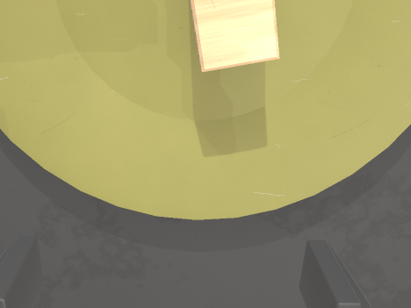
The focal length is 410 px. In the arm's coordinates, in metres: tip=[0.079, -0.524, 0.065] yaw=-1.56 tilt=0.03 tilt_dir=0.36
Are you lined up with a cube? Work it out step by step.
Cube: pixel (235, 23)
Going straight down, the gripper lands at: (174, 192)
Error right in the image: about 0.021 m
Error up in the image: about 0.078 m
Image right, in the arm's axes = (cos(yaw), sin(yaw)) = (cos(-1.56), sin(-1.56)) = (0.011, -1.000)
Image up, in the arm's axes = (-sin(yaw), cos(yaw)) = (1.000, 0.011)
Move = error right * image right + error up * image up = 0.021 * (0.011, -1.000) + 0.078 * (1.000, 0.011) = (0.078, -0.020) m
Goal = tip + move = (0.079, -0.524) + (0.078, -0.020) = (0.157, -0.544) m
Length of the move = sqrt(0.078^2 + (-0.020)^2) = 0.081 m
Lined up (within 0.02 m)? 0.081 >= 0.02, so no
